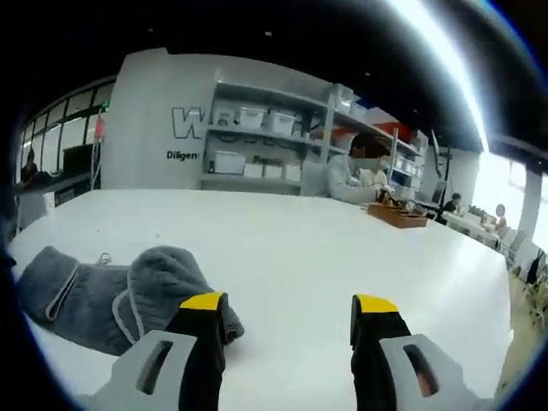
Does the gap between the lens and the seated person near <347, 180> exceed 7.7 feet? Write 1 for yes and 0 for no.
0
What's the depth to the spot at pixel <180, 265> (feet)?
0.7 feet.
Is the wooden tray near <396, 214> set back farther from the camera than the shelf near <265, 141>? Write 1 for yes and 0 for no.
0
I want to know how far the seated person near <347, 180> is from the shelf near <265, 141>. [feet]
approx 5.5 feet
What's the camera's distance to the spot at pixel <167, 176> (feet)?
About 7.1 feet.
